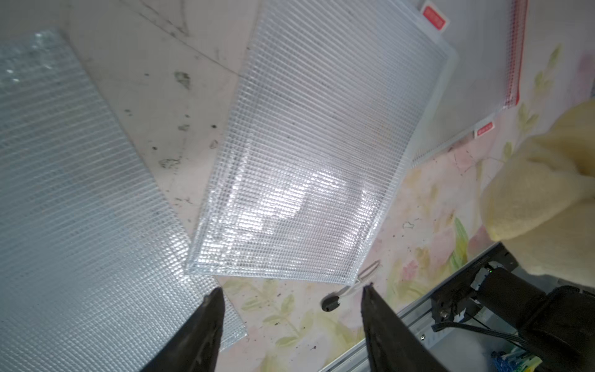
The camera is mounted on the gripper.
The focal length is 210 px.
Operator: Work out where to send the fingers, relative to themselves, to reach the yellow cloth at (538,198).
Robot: Roughly 13.5cm right, 2.8cm up and 3.7cm forward.
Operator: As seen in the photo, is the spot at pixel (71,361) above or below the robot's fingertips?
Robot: The spot at pixel (71,361) appears below the robot's fingertips in the photo.
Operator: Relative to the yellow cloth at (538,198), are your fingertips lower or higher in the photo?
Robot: In the photo, the fingertips appear lower than the yellow cloth at (538,198).
